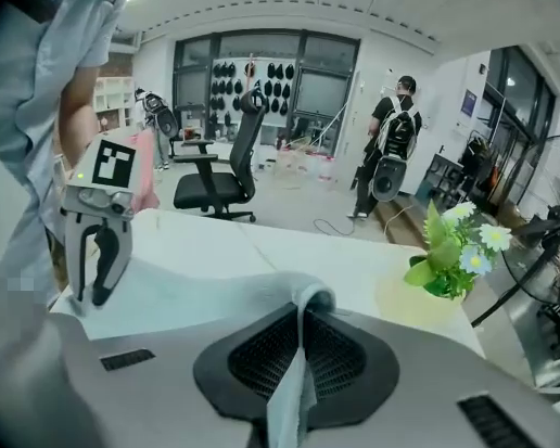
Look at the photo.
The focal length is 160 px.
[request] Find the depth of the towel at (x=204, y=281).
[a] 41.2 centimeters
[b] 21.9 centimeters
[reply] b
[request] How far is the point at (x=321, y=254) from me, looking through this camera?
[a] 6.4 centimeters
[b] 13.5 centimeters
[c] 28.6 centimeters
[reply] c
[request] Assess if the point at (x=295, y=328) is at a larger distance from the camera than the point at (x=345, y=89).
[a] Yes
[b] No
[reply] b
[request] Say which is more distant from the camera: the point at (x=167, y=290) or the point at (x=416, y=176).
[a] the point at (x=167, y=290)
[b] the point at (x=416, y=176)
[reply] b
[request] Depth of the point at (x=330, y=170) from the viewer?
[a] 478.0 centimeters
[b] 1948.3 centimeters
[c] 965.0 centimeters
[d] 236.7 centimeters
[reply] d
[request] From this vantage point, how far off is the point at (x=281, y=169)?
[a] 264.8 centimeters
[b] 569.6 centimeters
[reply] a
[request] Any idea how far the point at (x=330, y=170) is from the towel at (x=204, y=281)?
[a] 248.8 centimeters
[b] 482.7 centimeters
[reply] a
